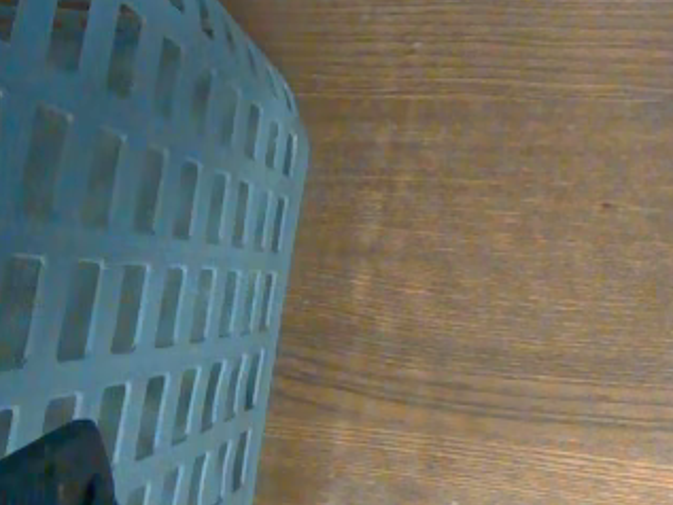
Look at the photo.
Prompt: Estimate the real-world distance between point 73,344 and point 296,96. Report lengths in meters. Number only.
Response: 0.23

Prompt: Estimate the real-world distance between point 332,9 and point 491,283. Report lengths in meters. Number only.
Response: 0.18

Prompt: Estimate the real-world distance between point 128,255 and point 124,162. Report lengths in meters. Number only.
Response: 0.03

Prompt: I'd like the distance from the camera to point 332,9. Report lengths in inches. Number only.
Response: 16

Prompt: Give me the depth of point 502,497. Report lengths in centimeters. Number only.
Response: 34

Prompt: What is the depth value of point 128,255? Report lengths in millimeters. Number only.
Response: 223

